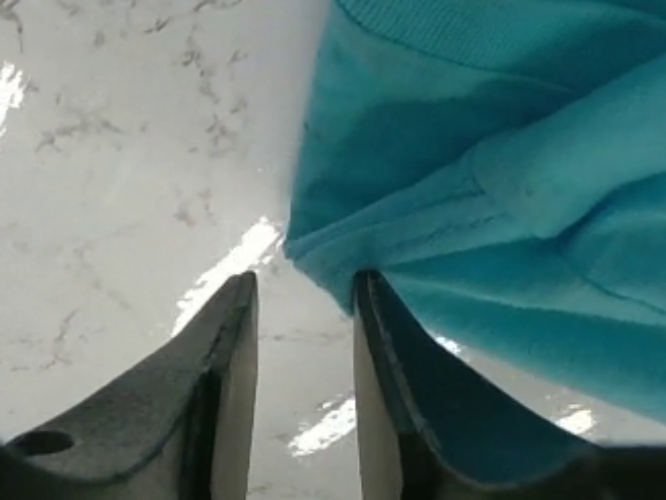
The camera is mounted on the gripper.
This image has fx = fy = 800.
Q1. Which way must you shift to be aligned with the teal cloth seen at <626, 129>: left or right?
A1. Right.

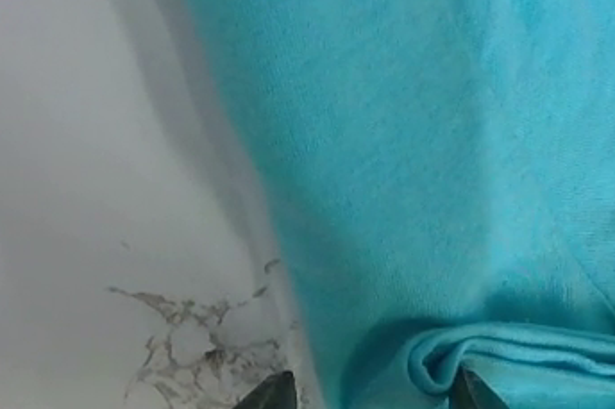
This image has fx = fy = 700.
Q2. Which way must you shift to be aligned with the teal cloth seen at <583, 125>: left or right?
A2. Right.

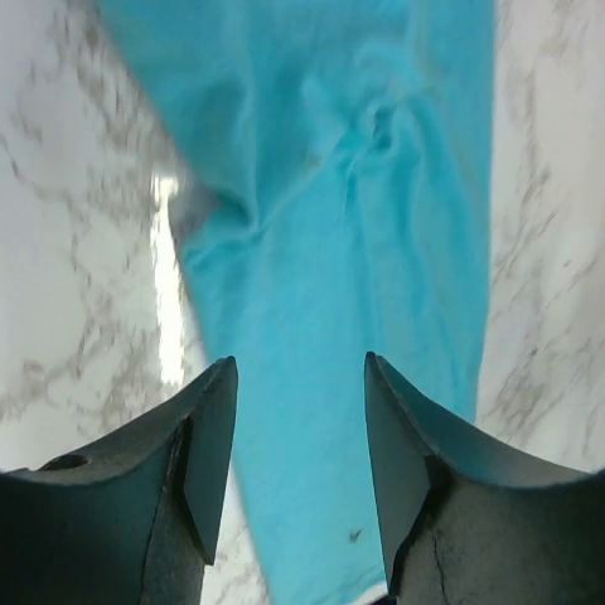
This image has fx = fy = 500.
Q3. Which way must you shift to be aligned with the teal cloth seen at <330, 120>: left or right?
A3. Right.

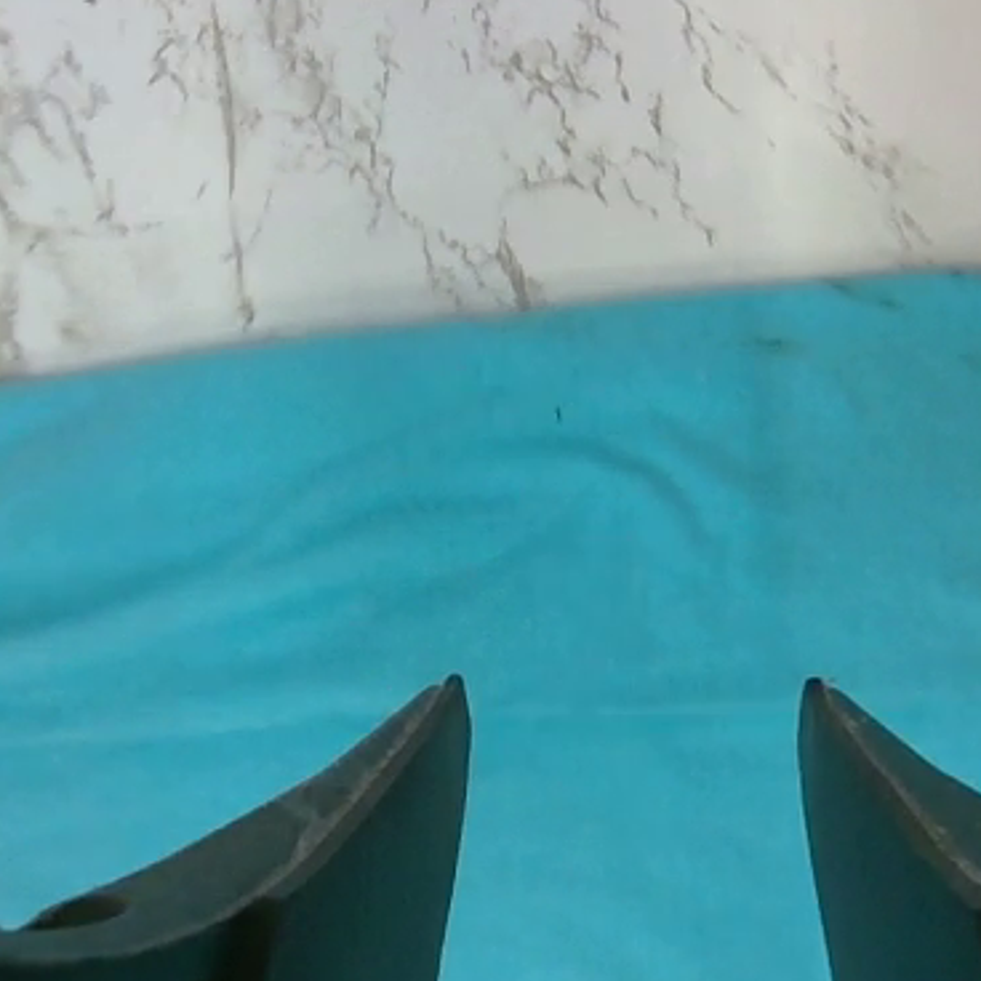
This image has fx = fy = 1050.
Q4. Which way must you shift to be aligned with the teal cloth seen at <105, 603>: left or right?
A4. Left.

